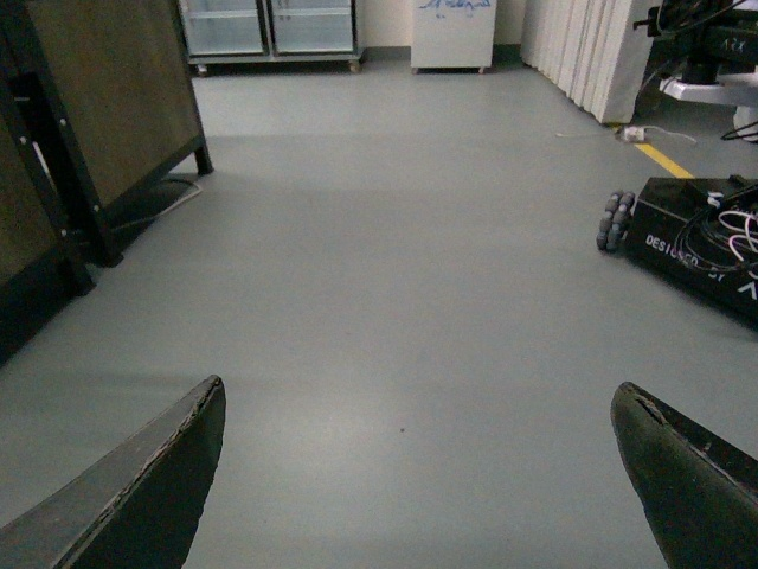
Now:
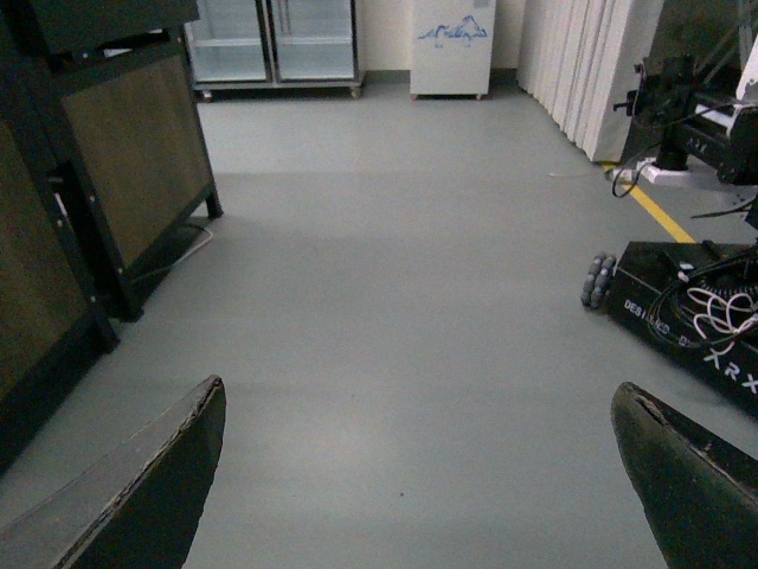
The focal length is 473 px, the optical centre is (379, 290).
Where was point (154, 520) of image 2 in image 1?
on the gripper
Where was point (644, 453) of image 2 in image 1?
on the gripper
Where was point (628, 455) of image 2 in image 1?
on the gripper
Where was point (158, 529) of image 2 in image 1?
on the gripper
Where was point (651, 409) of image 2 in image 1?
on the gripper
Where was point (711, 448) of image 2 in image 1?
on the gripper
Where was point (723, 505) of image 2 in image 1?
on the gripper
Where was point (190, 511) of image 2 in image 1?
on the gripper
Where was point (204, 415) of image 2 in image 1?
on the gripper
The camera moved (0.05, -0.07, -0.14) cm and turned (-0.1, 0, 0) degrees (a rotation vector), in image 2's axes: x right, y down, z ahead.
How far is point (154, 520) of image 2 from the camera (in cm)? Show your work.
In image 1: it moves with the camera, so can't triangulate
Depth ≈ 7.3 cm
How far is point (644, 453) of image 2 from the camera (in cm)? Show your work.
In image 1: it moves with the camera, so can't triangulate
Depth ≈ 8.8 cm
